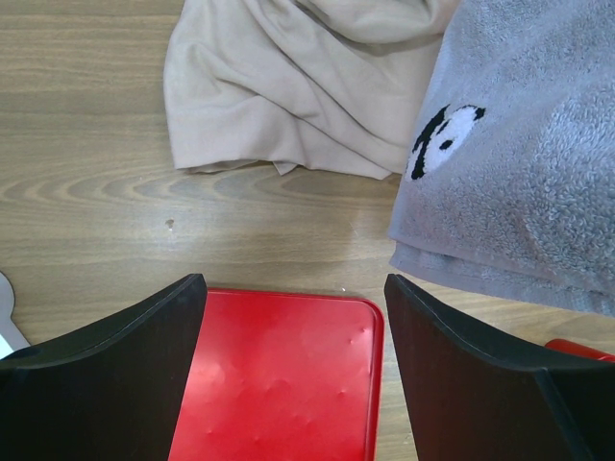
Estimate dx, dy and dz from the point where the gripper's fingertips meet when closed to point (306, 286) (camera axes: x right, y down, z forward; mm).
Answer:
(3, 25, 174)

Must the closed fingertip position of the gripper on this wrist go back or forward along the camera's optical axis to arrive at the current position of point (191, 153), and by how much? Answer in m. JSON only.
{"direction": "forward", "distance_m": 0.129}

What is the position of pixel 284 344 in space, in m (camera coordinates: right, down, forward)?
(-0.021, 0.092, 0.317)

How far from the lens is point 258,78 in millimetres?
290

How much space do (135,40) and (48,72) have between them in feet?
0.23

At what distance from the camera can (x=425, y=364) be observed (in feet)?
0.33

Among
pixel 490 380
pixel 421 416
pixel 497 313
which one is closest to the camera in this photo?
pixel 490 380

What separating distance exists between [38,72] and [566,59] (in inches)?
13.74

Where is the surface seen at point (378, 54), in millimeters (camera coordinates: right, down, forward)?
(56, -150, 309)

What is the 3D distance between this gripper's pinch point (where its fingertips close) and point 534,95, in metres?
0.12

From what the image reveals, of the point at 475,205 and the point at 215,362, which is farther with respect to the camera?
the point at 215,362

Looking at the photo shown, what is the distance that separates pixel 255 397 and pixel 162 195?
0.602ft

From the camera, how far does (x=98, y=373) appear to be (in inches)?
2.97

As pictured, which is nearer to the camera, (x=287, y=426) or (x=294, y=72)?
(x=294, y=72)

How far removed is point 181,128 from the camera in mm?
279

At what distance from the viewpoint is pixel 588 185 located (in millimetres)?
91

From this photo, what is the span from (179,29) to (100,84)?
0.255 feet

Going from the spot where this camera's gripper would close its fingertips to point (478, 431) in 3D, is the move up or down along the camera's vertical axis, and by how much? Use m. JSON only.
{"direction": "down", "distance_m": 0.018}

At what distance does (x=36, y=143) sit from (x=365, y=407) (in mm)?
345

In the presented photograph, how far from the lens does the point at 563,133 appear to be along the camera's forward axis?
4.11 inches

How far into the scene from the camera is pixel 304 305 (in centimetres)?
32.0

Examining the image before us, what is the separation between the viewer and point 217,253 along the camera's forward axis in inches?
12.26

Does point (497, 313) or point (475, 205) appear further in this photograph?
point (497, 313)

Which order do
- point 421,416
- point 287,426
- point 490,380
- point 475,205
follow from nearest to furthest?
point 490,380 → point 421,416 → point 475,205 → point 287,426

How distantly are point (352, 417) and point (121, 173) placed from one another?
281 mm

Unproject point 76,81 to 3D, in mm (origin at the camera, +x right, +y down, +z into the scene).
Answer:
(-185, -122, 295)

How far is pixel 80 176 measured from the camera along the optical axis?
295mm
